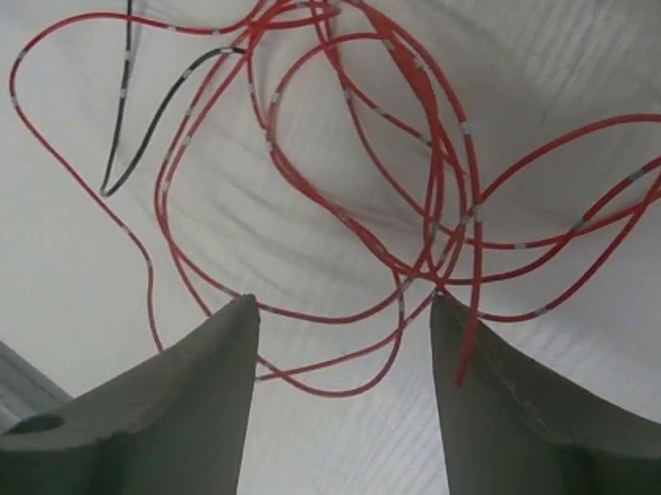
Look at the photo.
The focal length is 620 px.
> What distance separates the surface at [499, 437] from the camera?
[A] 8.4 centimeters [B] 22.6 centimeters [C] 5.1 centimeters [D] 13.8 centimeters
A
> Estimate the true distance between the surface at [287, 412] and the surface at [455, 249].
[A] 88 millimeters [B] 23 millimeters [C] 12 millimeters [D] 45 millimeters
A
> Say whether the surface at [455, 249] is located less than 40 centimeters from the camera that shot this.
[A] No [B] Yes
B
